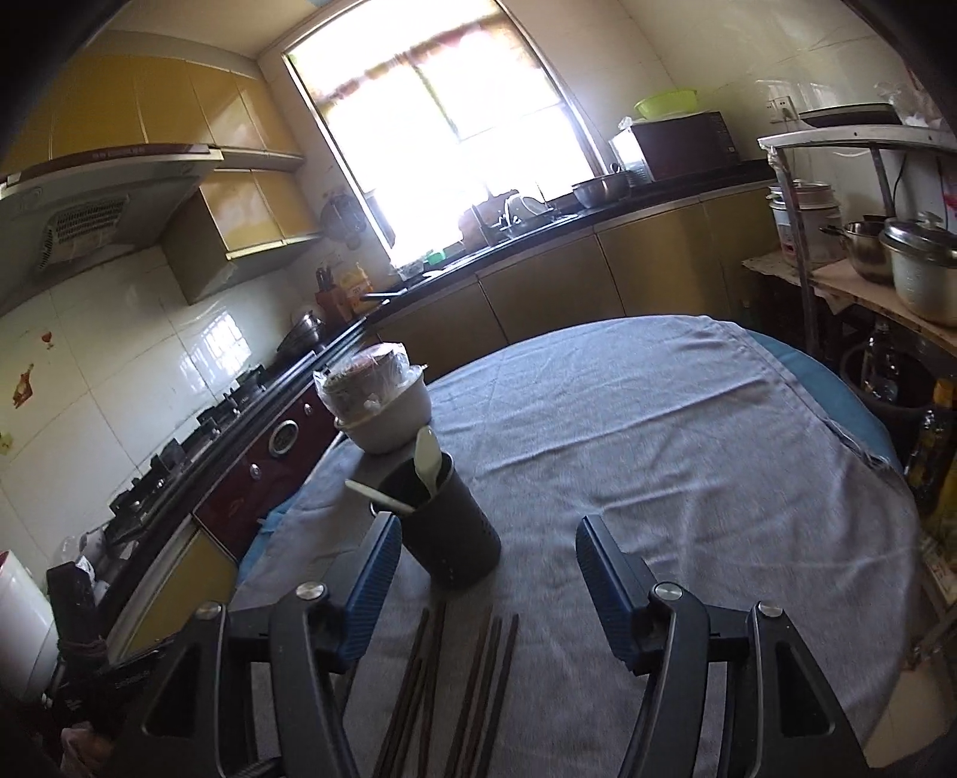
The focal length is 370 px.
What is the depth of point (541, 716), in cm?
18.1
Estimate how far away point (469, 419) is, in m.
0.580
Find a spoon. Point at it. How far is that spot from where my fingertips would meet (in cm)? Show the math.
Where the fingertips would meet: pixel (488, 523), depth ≈ 12.9 cm
Spoon: pixel (426, 458), depth ≈ 31.6 cm
Ahead = object depth - fingertip depth = 31.6 - 12.9 = 18.7 cm
Right of the fingertips ≈ -5.2 cm
Down from the fingertips ≈ -0.5 cm
Distance = √(ahead² + right² + down²) = √(18.7² + (-5.2)² + (-0.5)²) = 19.4 cm
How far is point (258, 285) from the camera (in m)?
1.469
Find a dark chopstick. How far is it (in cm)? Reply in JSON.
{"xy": [513, 630], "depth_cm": 24.9}
